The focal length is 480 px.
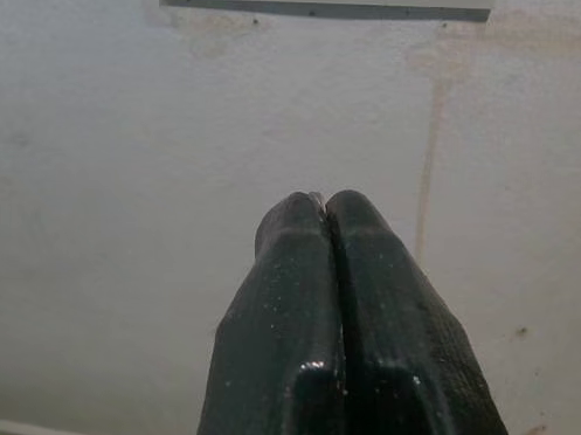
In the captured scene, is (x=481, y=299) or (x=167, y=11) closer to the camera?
(x=167, y=11)

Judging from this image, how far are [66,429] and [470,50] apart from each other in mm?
897

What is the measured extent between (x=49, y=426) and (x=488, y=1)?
95.2 centimetres

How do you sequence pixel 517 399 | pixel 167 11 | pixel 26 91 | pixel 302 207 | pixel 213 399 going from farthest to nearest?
pixel 517 399 > pixel 26 91 > pixel 167 11 > pixel 302 207 > pixel 213 399

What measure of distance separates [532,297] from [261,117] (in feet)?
1.196

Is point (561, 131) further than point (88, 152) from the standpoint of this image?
No

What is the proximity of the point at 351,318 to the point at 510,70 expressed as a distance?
0.433 metres

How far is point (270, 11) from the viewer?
42.9 cm

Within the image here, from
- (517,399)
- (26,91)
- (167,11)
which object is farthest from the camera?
(517,399)

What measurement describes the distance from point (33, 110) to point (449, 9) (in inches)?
17.93

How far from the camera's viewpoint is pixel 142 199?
0.570 m

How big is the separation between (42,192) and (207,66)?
0.288 meters

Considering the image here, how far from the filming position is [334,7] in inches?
16.48

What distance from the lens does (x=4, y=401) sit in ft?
2.838

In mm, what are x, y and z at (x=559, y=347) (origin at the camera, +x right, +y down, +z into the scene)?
(317, 153, 581)

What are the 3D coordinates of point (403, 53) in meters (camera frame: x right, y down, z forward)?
(0.104, -0.151, 0.431)

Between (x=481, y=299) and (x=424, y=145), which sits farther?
(x=481, y=299)

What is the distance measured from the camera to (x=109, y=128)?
52.7 centimetres

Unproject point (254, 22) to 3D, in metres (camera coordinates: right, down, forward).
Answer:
(-0.034, -0.183, 0.437)

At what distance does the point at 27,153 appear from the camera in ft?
1.859

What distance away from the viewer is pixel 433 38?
42.0 centimetres

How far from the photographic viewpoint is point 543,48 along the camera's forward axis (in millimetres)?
412

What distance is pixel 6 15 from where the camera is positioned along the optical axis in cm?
47.7
